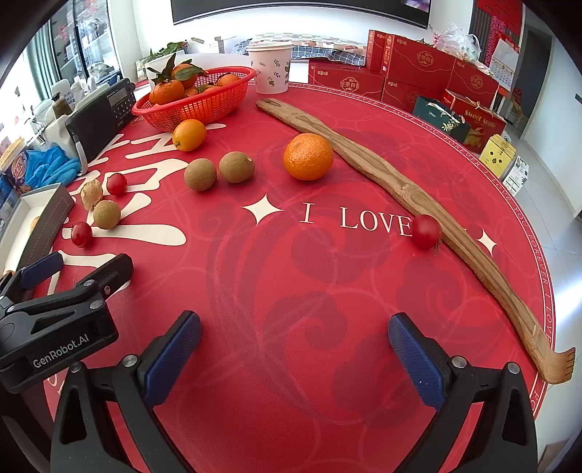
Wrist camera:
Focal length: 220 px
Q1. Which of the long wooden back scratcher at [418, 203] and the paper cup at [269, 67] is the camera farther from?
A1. the paper cup

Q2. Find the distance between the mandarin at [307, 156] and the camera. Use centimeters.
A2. 14.4 centimeters

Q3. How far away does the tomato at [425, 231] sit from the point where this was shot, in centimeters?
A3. 12.5 centimeters

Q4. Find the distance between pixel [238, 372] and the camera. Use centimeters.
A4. 9.7 centimeters

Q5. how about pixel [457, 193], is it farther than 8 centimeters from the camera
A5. yes

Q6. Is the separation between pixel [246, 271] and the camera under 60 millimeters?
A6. no

